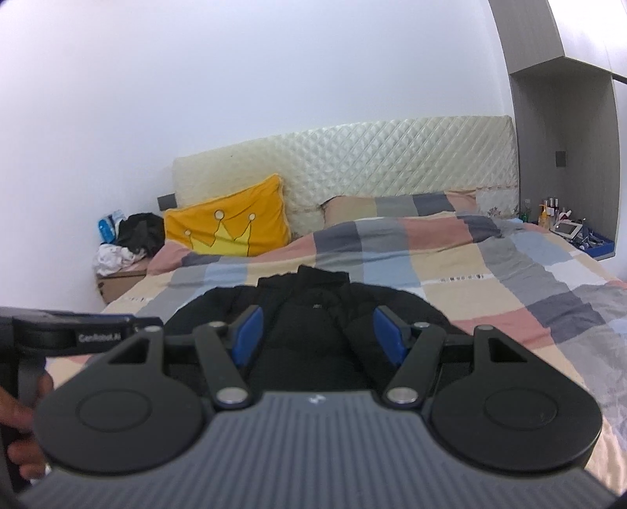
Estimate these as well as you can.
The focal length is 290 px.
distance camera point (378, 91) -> ~120.5 cm
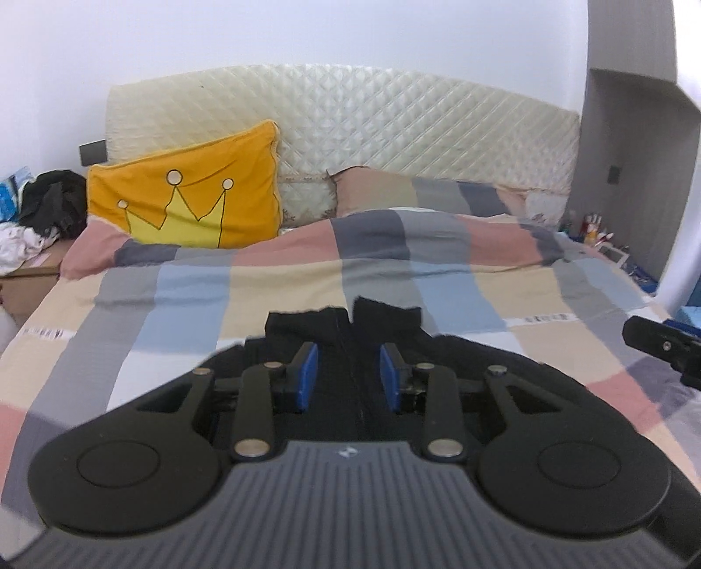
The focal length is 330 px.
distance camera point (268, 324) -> ~49.4 cm
